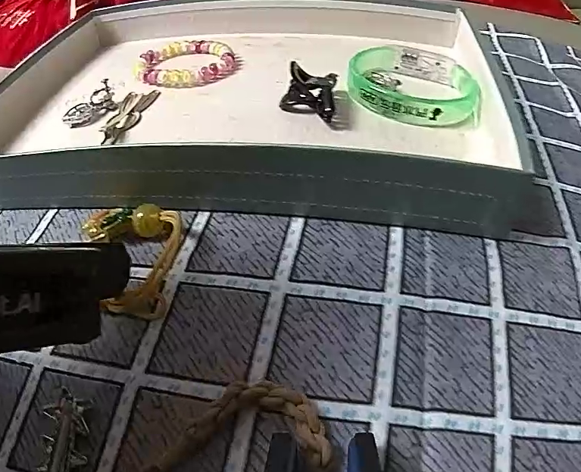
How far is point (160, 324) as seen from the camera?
15.4cm

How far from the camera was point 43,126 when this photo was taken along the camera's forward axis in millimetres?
259

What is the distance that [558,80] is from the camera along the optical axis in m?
0.29

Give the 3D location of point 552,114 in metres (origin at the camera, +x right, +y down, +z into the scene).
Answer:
(0.162, -0.085, 0.257)

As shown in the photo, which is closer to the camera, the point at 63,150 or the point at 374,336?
the point at 374,336

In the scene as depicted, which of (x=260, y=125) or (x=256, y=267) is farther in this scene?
(x=260, y=125)

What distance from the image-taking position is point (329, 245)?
178mm

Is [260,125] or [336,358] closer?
[336,358]

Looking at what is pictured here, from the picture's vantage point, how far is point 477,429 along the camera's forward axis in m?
0.12

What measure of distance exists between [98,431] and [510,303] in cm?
14.8

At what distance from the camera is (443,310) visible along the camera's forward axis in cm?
15.3

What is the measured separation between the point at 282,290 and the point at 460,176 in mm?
75

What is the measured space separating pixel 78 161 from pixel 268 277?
0.309 feet

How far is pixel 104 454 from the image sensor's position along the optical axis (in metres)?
0.12

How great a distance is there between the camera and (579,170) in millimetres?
214

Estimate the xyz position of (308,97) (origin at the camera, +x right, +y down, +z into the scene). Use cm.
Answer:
(0.9, -7.2, 23.4)
